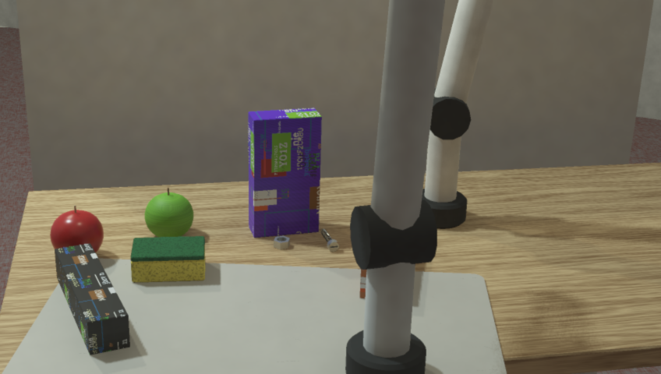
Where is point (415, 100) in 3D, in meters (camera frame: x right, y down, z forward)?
(0.074, -0.076, 0.860)

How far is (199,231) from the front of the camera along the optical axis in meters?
1.330

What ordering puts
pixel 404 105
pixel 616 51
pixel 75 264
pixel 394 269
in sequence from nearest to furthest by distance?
1. pixel 404 105
2. pixel 394 269
3. pixel 75 264
4. pixel 616 51

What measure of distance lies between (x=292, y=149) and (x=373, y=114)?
1.375ft

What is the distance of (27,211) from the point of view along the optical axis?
1374mm

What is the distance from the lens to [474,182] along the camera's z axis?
152.4cm

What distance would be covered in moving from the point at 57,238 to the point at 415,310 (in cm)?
44.7

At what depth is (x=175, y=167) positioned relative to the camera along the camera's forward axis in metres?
1.642

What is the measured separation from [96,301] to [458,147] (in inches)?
21.32

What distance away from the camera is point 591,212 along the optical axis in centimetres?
142.9

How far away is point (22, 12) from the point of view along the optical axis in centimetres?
150.0

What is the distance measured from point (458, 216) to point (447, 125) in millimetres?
134

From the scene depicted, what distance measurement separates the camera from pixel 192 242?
121.0cm

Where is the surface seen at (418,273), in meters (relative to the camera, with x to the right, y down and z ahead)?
(0.111, 0.108, 1.227)

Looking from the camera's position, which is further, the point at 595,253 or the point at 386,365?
the point at 595,253

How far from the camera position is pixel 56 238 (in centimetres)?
120.6

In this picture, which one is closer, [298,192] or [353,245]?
[353,245]
